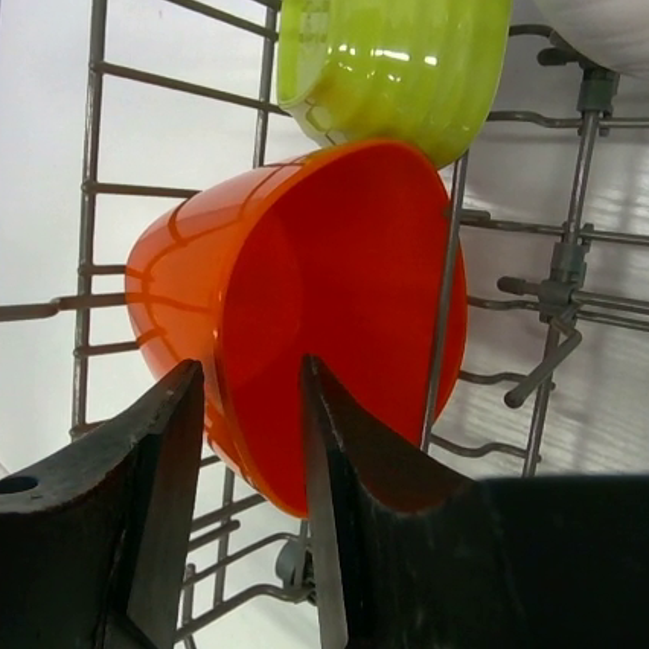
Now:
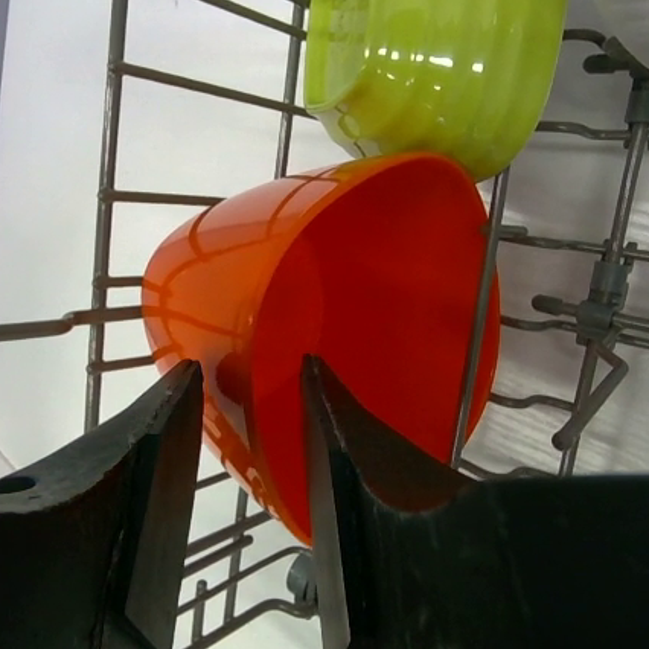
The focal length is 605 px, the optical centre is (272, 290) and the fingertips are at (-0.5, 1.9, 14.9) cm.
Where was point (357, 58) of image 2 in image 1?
[322, 55]
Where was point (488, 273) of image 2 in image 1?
[451, 255]
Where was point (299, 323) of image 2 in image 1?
[275, 304]
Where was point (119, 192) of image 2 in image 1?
[102, 184]
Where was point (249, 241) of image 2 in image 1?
[223, 224]
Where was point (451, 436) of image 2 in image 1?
[421, 414]
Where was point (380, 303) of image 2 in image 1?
[350, 285]
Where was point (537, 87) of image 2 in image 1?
[486, 77]
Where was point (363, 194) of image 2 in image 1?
[329, 178]
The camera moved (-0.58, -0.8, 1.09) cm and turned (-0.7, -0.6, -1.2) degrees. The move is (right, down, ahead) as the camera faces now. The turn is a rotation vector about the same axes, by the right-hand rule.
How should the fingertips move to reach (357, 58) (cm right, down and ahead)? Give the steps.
In image 1: (322, 55)
Lens distortion: small
With the camera's turn undone = (322, 55) rotated by (0.7, 0.6, 1.2) degrees = (334, 47)
Shift in x = 334 - 357 = -23 px
Pixels from centre = 334 - 272 = 62 px
Depth = (focal length · move right - pixels from centre · move ahead) / shift = (605 · (-0.58) - 62 · 1.09) / (-23) = (-350.9 - 67.58) / (-23) = -418.48 / (-23) = 18.2 cm
Right of the camera = (x - centre x) · depth / focal length = (357 - 272) · 18.2 / 605 = 2.6 cm
Down from the camera = (y - centre y) · depth / focal length = (58 - 290) · 18.2 / 605 = -7.0 cm
Offset = (right, down, depth) - fingertips = (2.6, -7.0, 18.2) - (-0.5, 1.9, 14.9) = (3.1, -8.9, 3.3) cm
Between the fingers? no
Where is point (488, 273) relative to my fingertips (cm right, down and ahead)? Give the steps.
In image 1: (451, 255)
Lens distortion: small
With the camera's turn undone = (451, 255) rotated by (0.7, 0.6, 1.2) degrees = (459, 251)
Shift in x = 459 - 488 = -29 px
Pixels from centre = 459 - 272 = 187 px
Depth = (focal length · move right - pixels from centre · move ahead) / shift = (605 · (-0.58) - 187 · 1.09) / (-29) = (-350.9 - 203.83) / (-29) = -554.73 / (-29) = 19.1 cm
Right of the camera = (x - centre x) · depth / focal length = (488 - 272) · 19.1 / 605 = 6.8 cm
Down from the camera = (y - centre y) · depth / focal length = (273 - 290) · 19.1 / 605 = -0.5 cm
Offset = (right, down, depth) - fingertips = (6.8, -0.5, 19.1) - (-0.5, 1.9, 14.9) = (7.3, -2.4, 4.2) cm
Between the fingers? no
